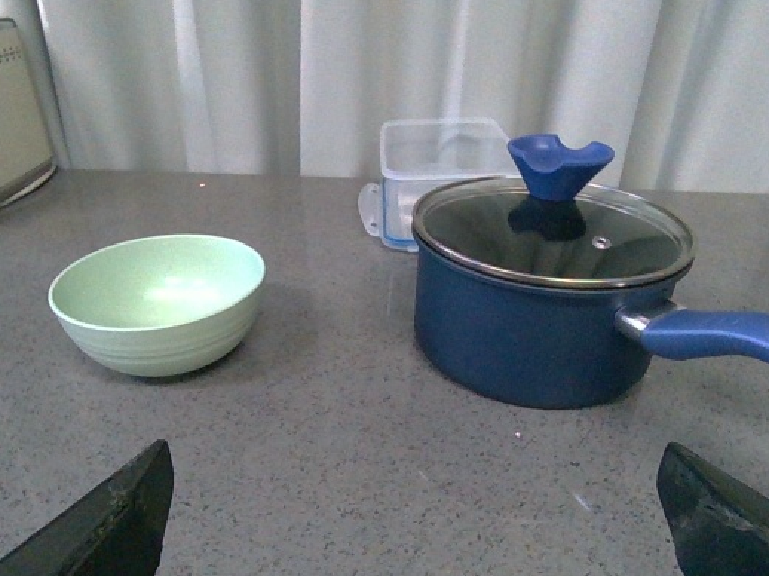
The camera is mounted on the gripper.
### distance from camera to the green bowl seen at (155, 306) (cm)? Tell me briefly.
The camera is separated from the green bowl seen at (155, 306) by 43.9 centimetres.

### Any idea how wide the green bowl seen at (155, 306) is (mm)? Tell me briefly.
Edge to edge, the green bowl seen at (155, 306) spans 126 millimetres.

